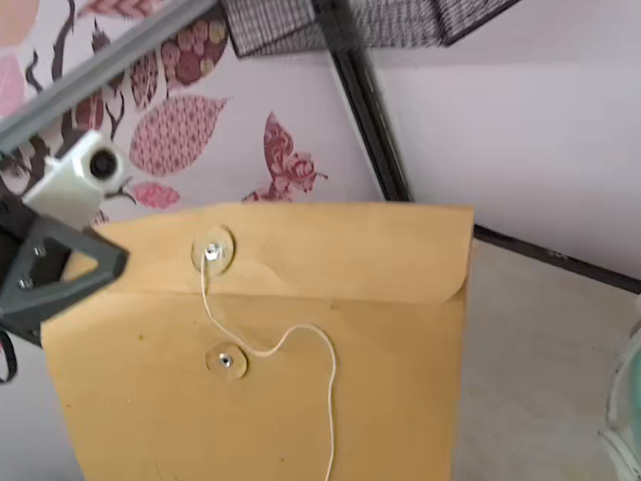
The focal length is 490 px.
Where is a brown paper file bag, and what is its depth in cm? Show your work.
Location: (198, 445)
Opposite edges: (62, 401), (455, 433)
Size in the image = √((455 - 62)² + (433 - 401)²) = 394 px
Real size ≈ 22.2 cm
Depth = focal length × real size / size in the image = 490 × 22.2 / 394 = 27.6 cm
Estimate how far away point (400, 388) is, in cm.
22.2
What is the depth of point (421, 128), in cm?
75.9
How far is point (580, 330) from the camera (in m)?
0.552
